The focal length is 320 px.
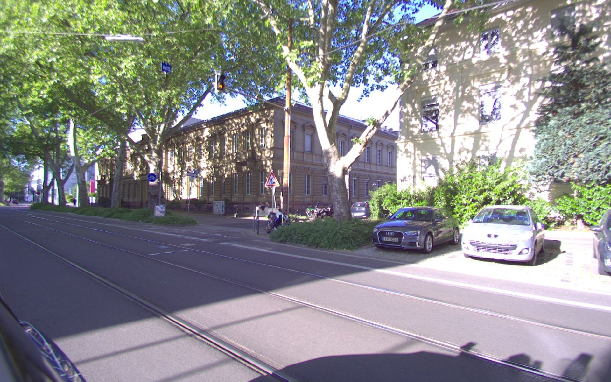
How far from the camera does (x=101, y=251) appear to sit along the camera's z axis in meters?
9.32

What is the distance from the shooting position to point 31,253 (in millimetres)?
8981

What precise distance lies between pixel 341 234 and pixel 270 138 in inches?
813

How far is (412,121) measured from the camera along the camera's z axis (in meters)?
21.6

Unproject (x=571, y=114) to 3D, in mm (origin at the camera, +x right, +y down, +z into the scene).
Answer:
(11317, -3068, 13271)

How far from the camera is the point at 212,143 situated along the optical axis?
1500 inches

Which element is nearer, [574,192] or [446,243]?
[446,243]

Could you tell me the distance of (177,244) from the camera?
11.2 m

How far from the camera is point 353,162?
12232 mm

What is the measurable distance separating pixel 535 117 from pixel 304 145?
65.0ft

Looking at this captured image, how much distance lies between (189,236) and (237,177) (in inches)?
820

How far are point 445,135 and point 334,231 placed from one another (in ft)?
42.4

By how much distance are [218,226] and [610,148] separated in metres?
19.5

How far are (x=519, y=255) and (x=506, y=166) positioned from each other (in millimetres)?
12225

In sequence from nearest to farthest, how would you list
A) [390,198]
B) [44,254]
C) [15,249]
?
[44,254], [15,249], [390,198]

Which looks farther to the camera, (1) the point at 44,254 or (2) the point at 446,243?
(2) the point at 446,243

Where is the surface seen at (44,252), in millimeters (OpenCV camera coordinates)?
(-7458, 1764, 9252)

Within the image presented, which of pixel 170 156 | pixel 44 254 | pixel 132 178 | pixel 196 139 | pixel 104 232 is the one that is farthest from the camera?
pixel 132 178

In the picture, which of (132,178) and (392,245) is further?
(132,178)

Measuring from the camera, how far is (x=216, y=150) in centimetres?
3700

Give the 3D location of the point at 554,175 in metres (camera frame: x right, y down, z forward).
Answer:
(10.83, -0.60, 13.54)

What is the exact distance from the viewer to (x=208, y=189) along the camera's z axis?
38.0m

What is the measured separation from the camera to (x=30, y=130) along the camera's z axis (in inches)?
1863
